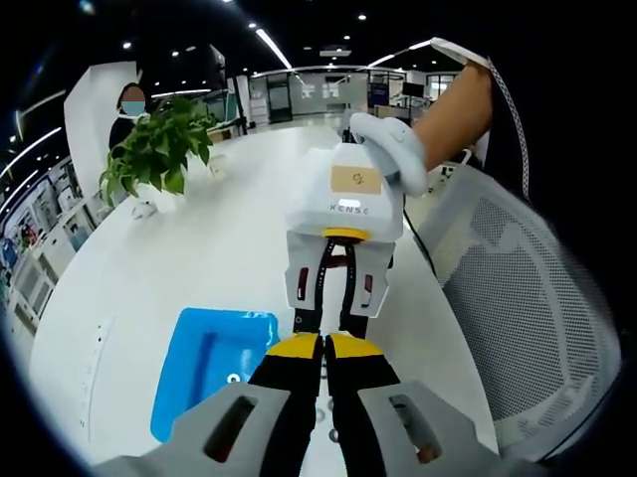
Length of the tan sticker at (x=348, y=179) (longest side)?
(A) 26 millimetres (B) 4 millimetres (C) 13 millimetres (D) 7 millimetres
A
